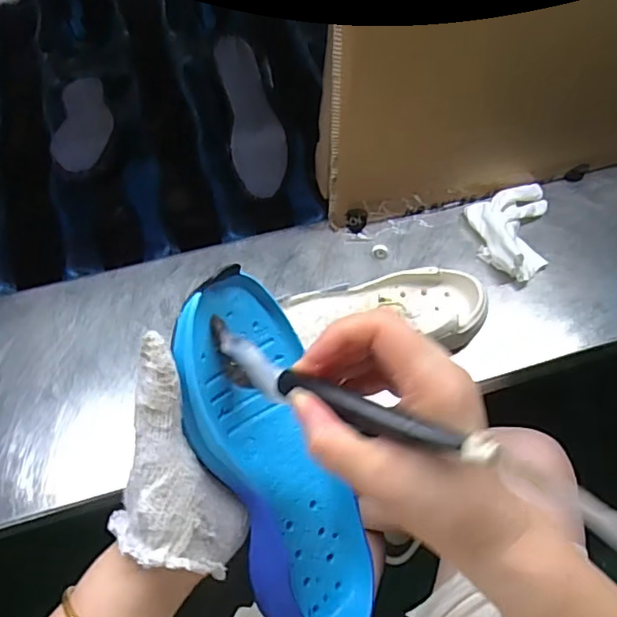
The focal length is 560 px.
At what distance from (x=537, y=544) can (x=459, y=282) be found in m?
0.360

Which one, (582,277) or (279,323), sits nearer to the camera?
(279,323)

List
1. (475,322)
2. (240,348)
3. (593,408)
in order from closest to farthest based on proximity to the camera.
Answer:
1. (240,348)
2. (475,322)
3. (593,408)

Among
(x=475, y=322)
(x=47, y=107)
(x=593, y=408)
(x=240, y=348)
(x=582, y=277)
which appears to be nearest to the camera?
(x=240, y=348)

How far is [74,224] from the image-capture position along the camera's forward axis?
68.5 centimetres

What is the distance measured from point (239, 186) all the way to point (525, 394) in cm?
82.2

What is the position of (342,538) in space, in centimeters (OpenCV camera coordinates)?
(2.3, 15.2, 37.3)

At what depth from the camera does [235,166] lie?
741 millimetres

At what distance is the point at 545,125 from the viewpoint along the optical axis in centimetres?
62.2

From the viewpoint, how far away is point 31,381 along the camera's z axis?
1.817 feet

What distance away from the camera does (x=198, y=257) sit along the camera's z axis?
2.091 ft

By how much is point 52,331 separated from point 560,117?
0.590 meters

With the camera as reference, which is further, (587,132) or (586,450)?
(586,450)

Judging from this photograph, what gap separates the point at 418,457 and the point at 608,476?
1.092 m

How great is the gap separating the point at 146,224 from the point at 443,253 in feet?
1.211

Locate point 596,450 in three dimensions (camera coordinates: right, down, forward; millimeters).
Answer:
(586, 289, 1147)

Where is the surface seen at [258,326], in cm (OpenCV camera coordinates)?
(-3.0, 1.1, 34.5)

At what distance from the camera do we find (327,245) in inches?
25.45

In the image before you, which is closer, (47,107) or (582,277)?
(582,277)

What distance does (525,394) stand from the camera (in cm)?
122.7

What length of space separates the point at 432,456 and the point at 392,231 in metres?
0.443

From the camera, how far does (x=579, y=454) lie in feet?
3.851

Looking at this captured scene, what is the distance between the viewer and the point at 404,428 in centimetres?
24.6
